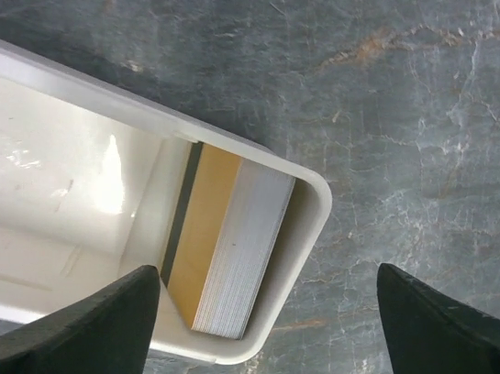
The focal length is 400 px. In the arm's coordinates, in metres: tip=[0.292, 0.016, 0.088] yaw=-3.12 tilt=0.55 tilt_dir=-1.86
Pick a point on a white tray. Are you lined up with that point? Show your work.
White tray: pixel (31, 159)
Where the gripper would land: (257, 247)
Gap right in the picture ≈ -0.099 m
Gap up in the picture ≈ 0.032 m
Picture right, in the arm's axes = (cos(yaw), sin(yaw)) = (cos(-3.12), sin(-3.12)) = (-1.000, -0.022)
Picture up, in the arm's axes = (-sin(yaw), cos(yaw)) = (0.022, -1.000)
Move = gap right × picture right + gap up × picture up = -0.099 × (-1.000, -0.022) + 0.032 × (0.022, -1.000) = (0.100, -0.030) m
New position = tip + move = (0.292, 0.016) + (0.100, -0.030) = (0.392, -0.014) m
Distance to move = √(0.100² + (-0.030)²) = 0.104 m
Lined up (within 0.02 m)? 0.104 ≥ 0.02, so no
